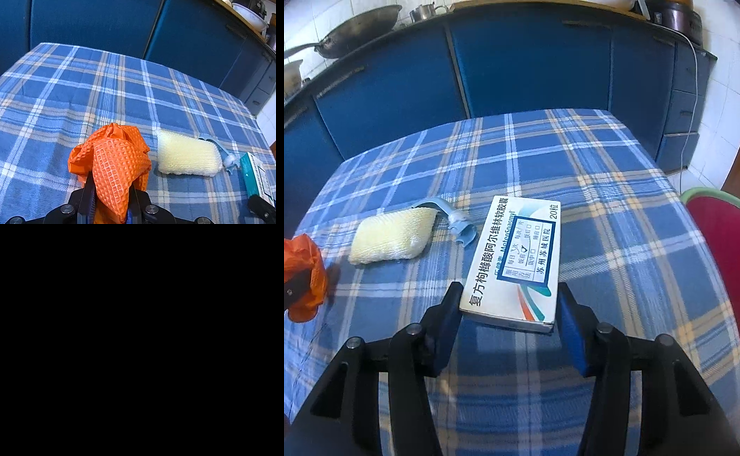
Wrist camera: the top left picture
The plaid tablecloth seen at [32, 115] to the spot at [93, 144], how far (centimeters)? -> Roughly 12.1 centimeters
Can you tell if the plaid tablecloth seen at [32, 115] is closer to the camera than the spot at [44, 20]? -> Yes
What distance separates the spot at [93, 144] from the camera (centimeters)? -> Roughly 9.7 centimeters
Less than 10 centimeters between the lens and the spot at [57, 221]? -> Yes
